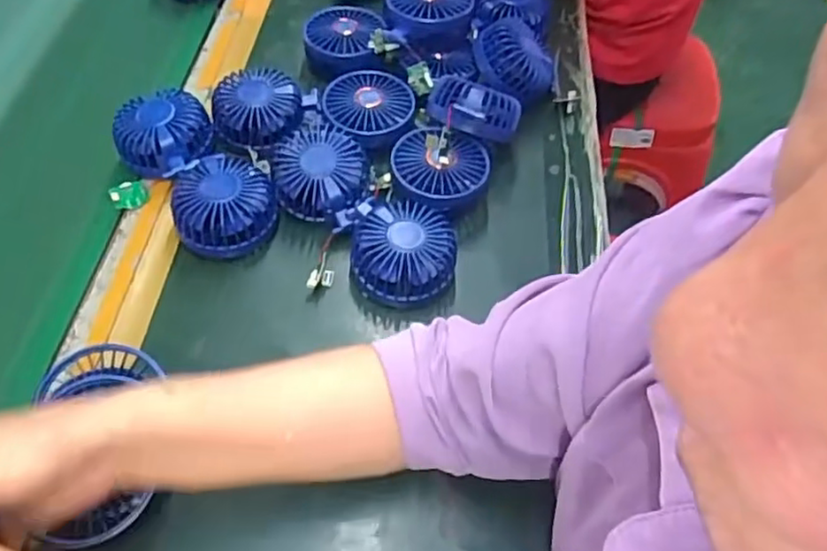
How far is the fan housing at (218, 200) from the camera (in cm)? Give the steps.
Opposite edges: (171, 207), (278, 207)
True size: about 9.4 cm
Size in pixels = 278 - 171 = 107 px
Focal length: about 660 px
Depth = focal length * true size / size in pixels = 660 * 9.4 / 107 = 58.0 cm
